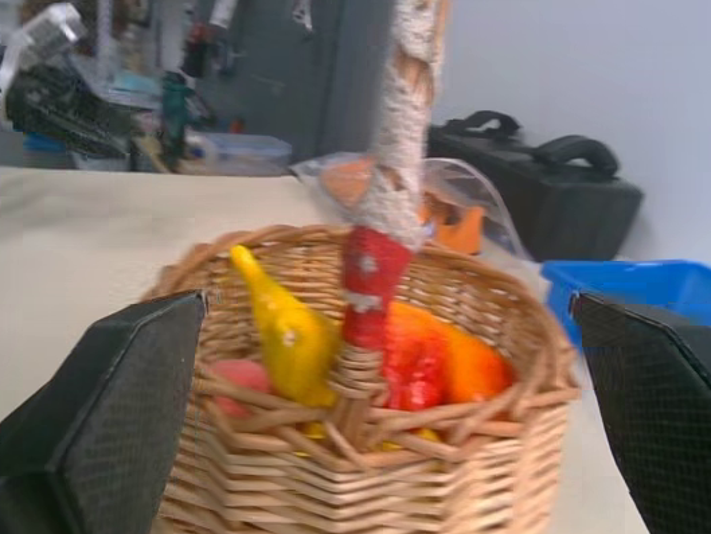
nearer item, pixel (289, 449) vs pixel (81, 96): Pixel (289, 449).
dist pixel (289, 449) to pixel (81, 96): 41.4 centimeters.
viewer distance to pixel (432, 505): 17.4 centimeters.
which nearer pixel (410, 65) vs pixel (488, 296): Pixel (410, 65).
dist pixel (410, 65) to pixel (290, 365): 9.8 centimeters.
